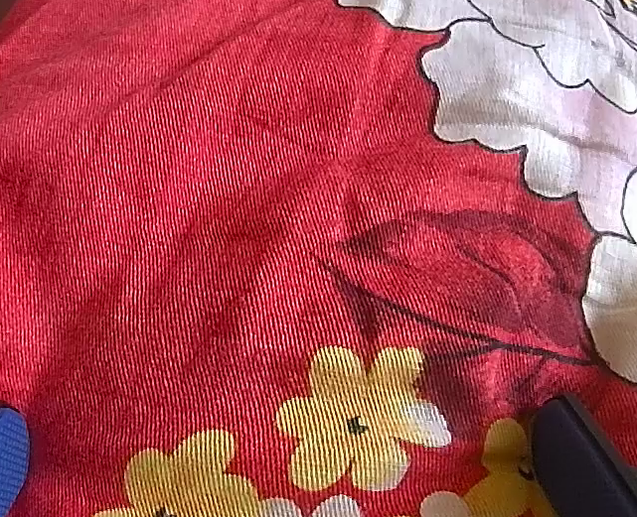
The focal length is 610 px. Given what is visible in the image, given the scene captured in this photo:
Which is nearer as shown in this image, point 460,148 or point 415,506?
point 415,506

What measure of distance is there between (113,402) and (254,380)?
0.077 feet

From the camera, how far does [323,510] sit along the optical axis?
9.0 cm

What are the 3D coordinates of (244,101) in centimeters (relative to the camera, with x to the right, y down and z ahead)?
(-1.5, -3.2, 12.1)

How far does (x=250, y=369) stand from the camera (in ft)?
0.320

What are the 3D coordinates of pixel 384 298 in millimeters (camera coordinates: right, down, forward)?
(11, 7, 104)

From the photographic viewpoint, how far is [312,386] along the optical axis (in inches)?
3.86

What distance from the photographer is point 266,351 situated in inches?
3.88

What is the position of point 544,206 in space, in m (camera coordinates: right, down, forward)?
(0.045, -0.010, 0.115)

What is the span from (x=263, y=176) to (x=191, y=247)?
2.0cm

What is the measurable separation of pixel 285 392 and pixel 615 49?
126 millimetres

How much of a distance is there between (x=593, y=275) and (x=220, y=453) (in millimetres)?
76

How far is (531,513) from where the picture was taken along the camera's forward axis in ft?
0.303

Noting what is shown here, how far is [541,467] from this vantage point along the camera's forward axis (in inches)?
3.70

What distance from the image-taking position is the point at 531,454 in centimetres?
9.8

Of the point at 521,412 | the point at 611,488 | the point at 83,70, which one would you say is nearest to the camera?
the point at 611,488

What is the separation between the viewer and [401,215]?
0.364 feet

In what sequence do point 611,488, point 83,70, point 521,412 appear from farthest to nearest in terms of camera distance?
point 83,70 > point 521,412 > point 611,488

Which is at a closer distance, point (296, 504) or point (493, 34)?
point (296, 504)

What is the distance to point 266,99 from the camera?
0.400 ft

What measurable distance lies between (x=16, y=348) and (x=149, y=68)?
0.066m

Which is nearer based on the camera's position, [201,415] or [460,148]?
[201,415]
